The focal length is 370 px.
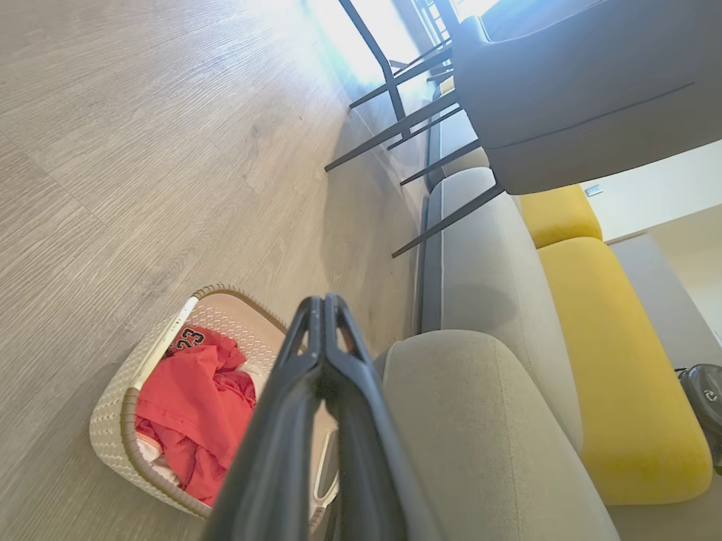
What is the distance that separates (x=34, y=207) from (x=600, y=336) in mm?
1929

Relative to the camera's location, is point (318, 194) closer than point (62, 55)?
No

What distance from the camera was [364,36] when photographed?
1445mm

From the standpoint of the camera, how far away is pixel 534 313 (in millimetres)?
1111

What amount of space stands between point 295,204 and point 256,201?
0.441 feet

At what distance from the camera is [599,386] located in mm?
1537

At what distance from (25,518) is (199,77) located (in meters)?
0.80

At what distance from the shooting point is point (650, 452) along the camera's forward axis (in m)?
1.35

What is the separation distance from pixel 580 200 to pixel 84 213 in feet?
7.79

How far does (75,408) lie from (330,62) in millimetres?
1407

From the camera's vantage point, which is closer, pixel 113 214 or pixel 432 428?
pixel 113 214

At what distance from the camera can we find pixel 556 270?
6.412 feet

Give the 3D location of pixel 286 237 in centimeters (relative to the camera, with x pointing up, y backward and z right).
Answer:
(7.5, -83.0, -17.3)

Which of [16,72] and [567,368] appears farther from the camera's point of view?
[567,368]

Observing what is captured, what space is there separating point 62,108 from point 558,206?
7.513 ft

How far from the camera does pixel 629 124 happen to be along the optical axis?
0.84 meters

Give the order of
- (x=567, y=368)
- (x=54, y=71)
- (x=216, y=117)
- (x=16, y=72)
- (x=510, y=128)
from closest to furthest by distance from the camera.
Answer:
(x=16, y=72) < (x=54, y=71) < (x=216, y=117) < (x=510, y=128) < (x=567, y=368)

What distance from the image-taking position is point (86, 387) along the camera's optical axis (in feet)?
1.33

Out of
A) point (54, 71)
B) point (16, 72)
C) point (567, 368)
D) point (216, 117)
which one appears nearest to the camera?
point (16, 72)

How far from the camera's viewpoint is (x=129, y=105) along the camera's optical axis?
0.59 metres

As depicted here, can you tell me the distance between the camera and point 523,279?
1196 millimetres

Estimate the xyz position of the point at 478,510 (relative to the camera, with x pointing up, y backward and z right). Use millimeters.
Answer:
(-330, -519, 160)

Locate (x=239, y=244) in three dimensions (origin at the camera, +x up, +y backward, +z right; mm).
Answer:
(51, -702, -238)
